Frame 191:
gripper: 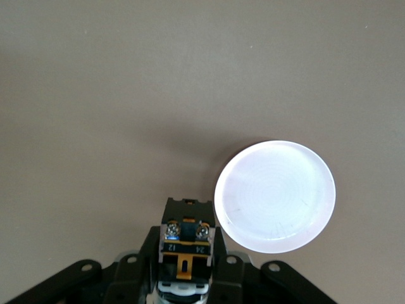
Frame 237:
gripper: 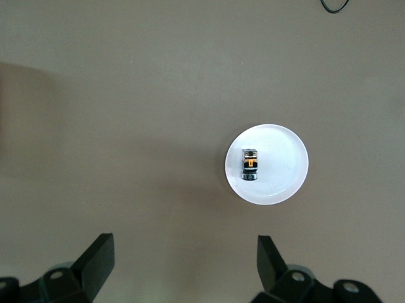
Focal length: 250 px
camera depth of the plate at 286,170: 55.9 centimetres.
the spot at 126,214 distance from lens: 59.4 centimetres.
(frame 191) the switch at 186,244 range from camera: 12.4 centimetres.
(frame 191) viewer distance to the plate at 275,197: 38.8 centimetres.
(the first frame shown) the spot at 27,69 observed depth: 37.0 centimetres.
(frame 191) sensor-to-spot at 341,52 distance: 34.8 centimetres.
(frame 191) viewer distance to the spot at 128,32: 35.3 centimetres.
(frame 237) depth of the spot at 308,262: 60.3 centimetres.
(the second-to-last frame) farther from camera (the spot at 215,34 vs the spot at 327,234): The spot at 327,234.
